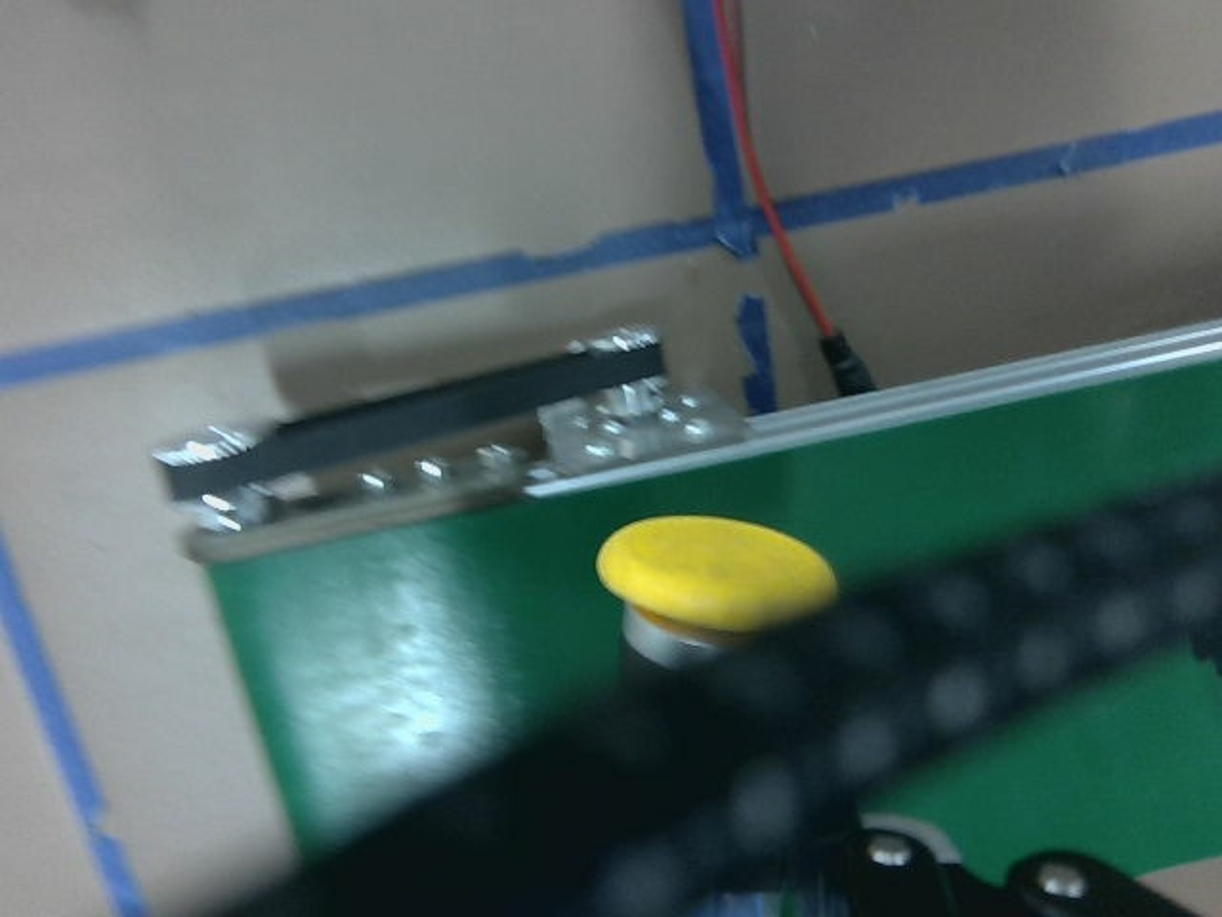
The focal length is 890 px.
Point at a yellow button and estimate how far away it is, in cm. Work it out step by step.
Pixel: (716, 575)
Edge pixels: (625, 607), (791, 538)
Apparent size = √((791 - 625)² + (607 - 538)²) = 180 px
Actual size ≈ 3.6 cm
Depth = focal length · actual size / apparent size = 890 · 3.6 / 180 = 17.8 cm
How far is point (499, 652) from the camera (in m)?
0.218
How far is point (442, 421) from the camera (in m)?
0.216
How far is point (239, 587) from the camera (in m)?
0.208
